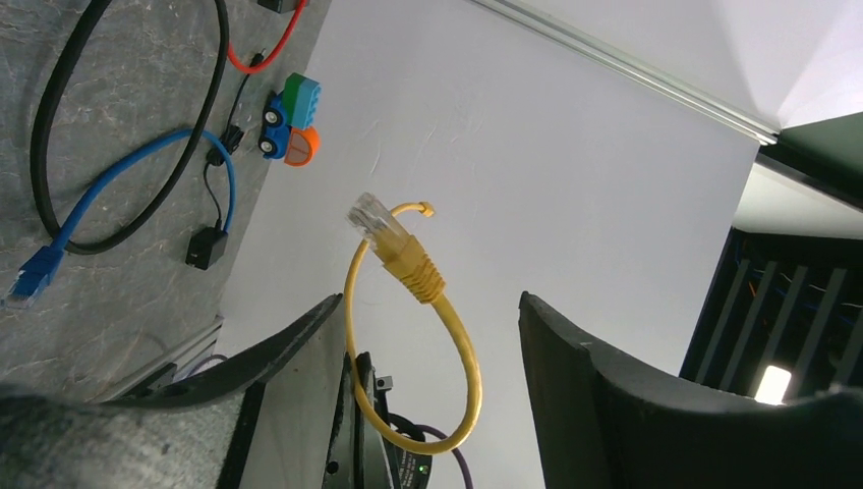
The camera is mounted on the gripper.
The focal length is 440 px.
- Looking at the image, is the yellow plug at pixel (392,237) situated on the gripper's left or right? Use a full sentence.
- Compared with the jaws, the yellow plug at pixel (392,237) is off to the left.
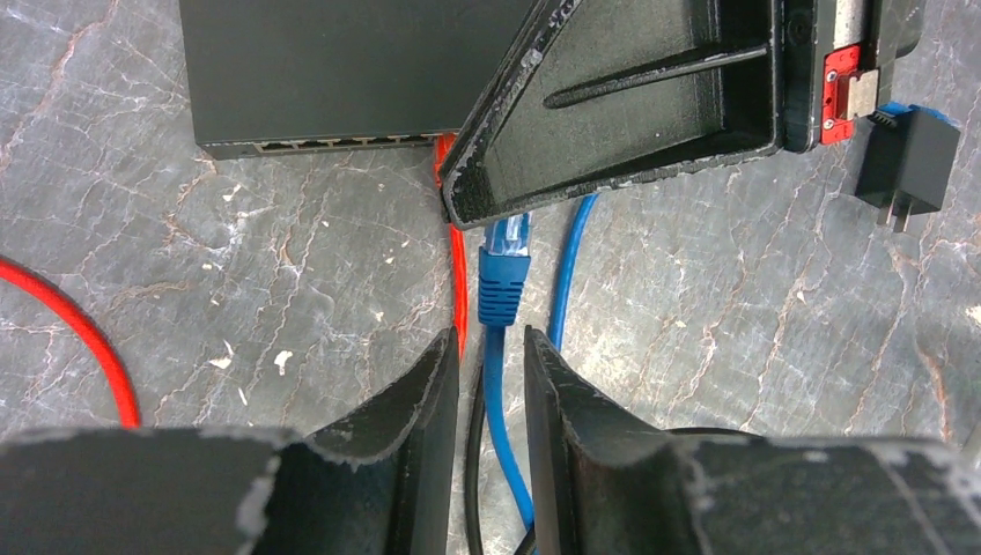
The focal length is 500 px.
- Looking at the image, is the flat black network switch at pixel (324,69) situated on the gripper's left or right? Use a full sentence.
- Compared with the jaws, the flat black network switch at pixel (324,69) is off to the left.
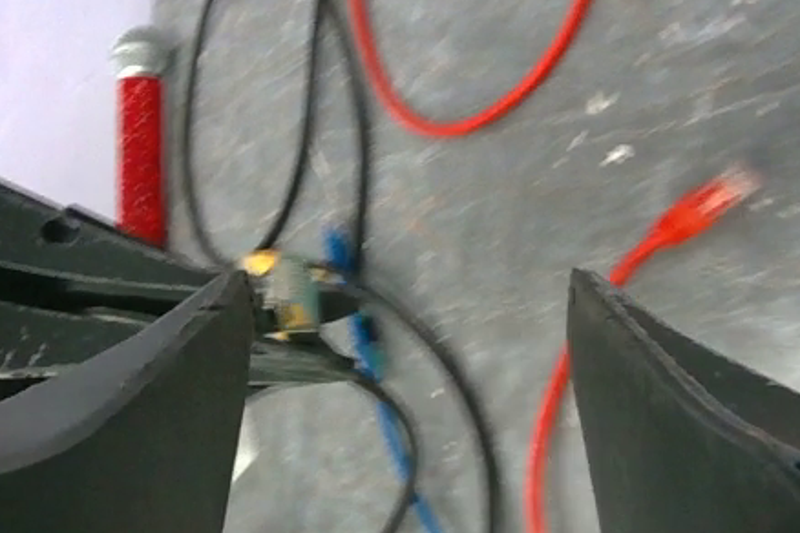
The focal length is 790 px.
- Looking at the image, is the plug at pixel (289,292) situated on the gripper's left or right? Use a full sentence.
- Compared with the jaws, the plug at pixel (289,292) is off to the left.
